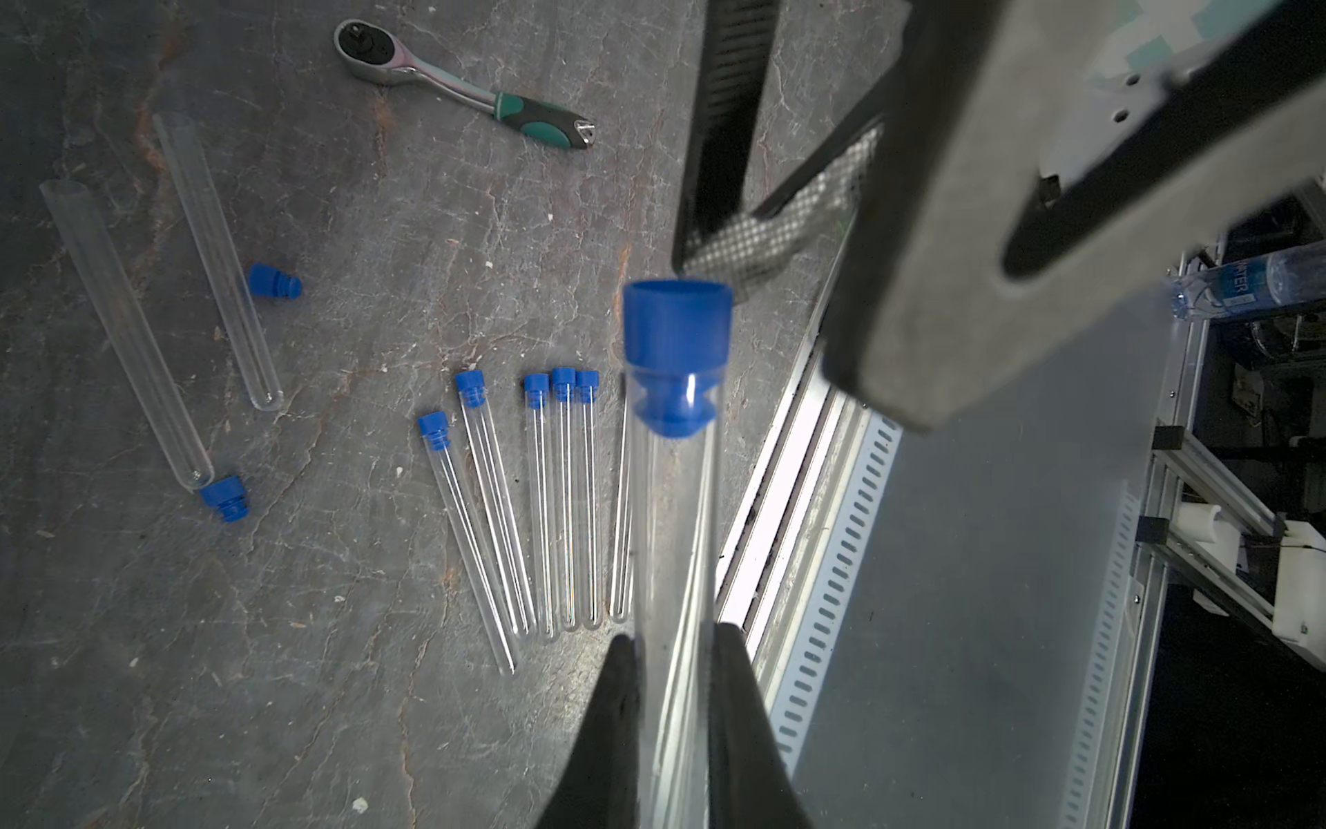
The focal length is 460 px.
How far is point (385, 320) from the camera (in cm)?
27.8
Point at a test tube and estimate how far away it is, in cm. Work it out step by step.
Pixel: (435, 424)
Opposite edges: (430, 413), (512, 674)
Span in pixels = √((512 − 430)² + (674 − 413)²) = 274 px
Real span ≈ 16.0 cm
Distance = focal length × real span / span in pixels = 460 × 16.0 / 274 = 26.9 cm
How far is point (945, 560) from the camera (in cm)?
43.1
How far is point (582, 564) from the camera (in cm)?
31.0
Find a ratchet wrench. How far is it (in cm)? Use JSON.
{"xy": [370, 50], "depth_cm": 27.3}
